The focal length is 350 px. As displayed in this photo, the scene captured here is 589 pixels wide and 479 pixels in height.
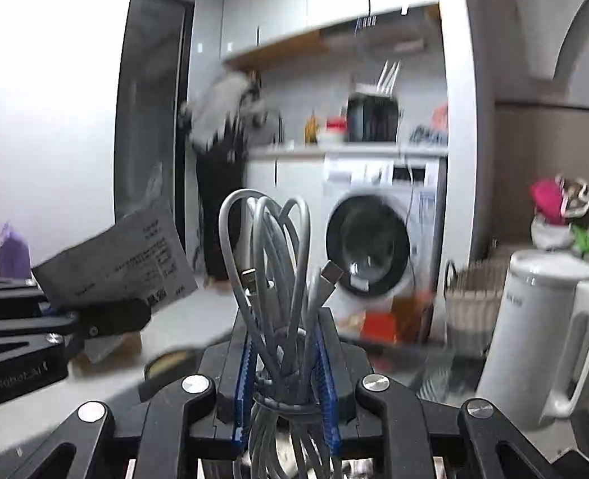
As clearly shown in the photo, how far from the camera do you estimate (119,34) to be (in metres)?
1.322

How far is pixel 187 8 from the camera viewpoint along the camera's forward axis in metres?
2.182

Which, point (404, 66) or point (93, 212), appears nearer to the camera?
point (93, 212)

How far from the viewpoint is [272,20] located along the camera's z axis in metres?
2.048

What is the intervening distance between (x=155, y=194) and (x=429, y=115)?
1.960m

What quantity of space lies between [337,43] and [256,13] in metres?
0.746

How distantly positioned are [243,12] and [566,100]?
229.1 centimetres

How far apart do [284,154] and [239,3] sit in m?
1.462

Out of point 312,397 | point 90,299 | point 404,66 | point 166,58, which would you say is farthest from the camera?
point 166,58

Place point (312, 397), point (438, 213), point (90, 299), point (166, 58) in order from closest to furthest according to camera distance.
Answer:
point (312, 397) < point (90, 299) < point (438, 213) < point (166, 58)

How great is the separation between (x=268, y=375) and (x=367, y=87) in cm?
177.3

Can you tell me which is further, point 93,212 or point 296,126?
point 296,126

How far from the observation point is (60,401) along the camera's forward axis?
0.887m

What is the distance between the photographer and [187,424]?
66 millimetres

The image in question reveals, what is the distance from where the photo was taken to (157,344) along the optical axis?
139.8cm

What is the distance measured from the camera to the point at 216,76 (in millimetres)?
2467

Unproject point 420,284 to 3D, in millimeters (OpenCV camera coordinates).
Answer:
(538, 191, 1397)

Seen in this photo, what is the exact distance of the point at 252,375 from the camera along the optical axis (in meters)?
0.090

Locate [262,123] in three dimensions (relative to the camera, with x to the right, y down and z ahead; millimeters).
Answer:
(-193, -717, 2047)

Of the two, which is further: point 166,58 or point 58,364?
point 166,58

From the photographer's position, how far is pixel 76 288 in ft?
0.474

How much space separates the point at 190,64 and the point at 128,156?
83.8cm

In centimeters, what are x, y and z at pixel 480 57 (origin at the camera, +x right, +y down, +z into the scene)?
(83.8, -80.7, 122.1)
